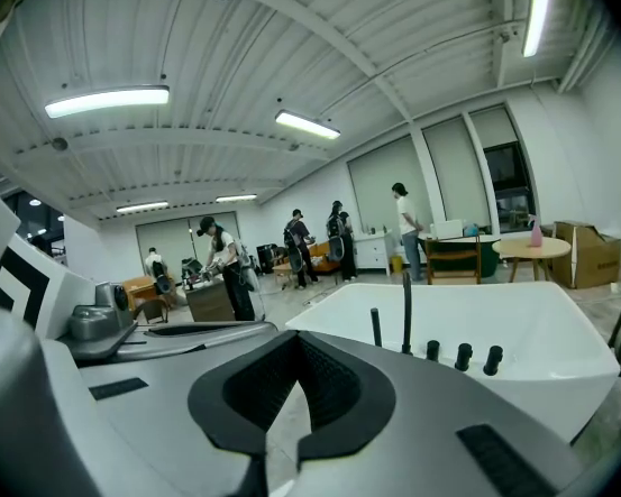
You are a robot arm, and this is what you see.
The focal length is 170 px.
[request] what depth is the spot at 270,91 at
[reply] 1.504 m
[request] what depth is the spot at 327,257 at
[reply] 3.728 m
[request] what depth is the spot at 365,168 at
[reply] 3.297 m
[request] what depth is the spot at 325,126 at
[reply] 2.050 m
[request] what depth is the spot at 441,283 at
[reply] 1.811 m
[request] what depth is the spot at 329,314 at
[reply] 1.112 m
